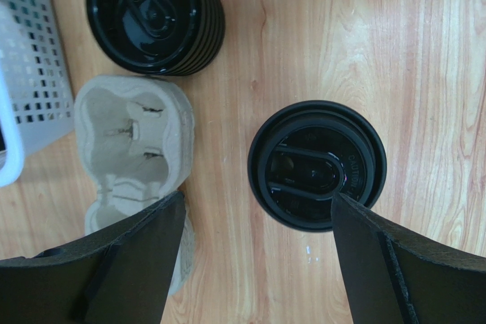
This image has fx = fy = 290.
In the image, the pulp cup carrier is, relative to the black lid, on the left.
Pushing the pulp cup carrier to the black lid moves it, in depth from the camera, closer
